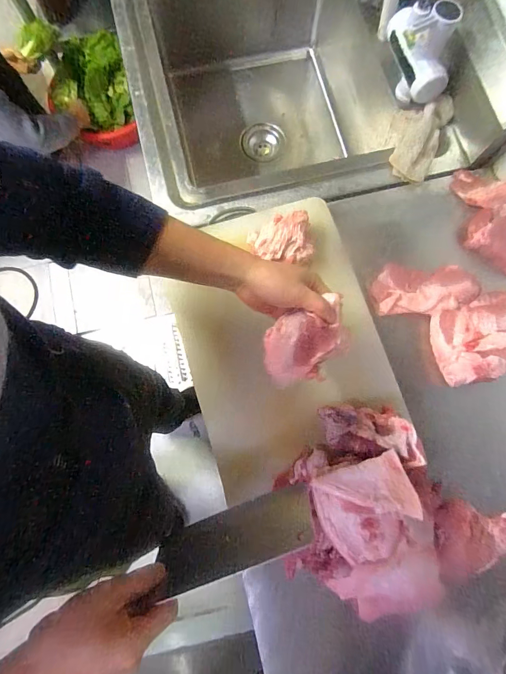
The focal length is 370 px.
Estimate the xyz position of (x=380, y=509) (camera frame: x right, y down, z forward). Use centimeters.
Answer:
(15.0, 20.1, 44.5)

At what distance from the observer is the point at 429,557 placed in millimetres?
491

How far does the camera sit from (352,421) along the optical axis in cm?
51.7

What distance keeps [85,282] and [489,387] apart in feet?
4.030

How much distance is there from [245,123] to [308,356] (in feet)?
2.664

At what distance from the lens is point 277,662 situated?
1.659ft

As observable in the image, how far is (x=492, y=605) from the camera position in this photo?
0.524 metres

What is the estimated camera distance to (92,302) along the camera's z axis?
4.361ft

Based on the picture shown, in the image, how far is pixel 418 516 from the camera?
445 mm

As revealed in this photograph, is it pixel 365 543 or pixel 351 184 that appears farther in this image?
pixel 351 184

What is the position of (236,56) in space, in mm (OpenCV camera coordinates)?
(-43, -739, 942)

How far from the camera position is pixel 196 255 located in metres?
0.422

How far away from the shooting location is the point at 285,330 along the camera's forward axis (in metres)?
0.429

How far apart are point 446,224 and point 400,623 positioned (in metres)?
0.589

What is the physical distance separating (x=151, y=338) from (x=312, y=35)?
1034 millimetres

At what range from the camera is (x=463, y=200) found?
61.7cm

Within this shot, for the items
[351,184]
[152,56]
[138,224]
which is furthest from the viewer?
[152,56]

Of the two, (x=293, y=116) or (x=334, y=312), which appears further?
(x=293, y=116)

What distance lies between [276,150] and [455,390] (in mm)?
707

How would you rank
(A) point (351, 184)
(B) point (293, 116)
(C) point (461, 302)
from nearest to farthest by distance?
(C) point (461, 302) → (A) point (351, 184) → (B) point (293, 116)

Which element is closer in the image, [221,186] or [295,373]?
[295,373]

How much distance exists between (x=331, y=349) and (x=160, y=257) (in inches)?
8.77

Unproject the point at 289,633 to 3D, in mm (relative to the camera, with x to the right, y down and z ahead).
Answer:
(49, 394, 514)
